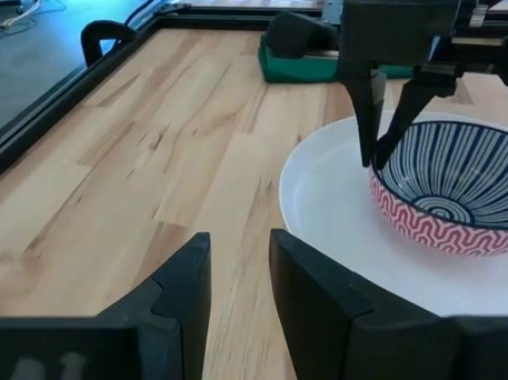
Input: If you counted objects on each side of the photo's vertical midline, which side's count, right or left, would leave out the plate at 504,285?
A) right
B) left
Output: B
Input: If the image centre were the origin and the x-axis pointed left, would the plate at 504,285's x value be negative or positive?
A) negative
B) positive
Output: A
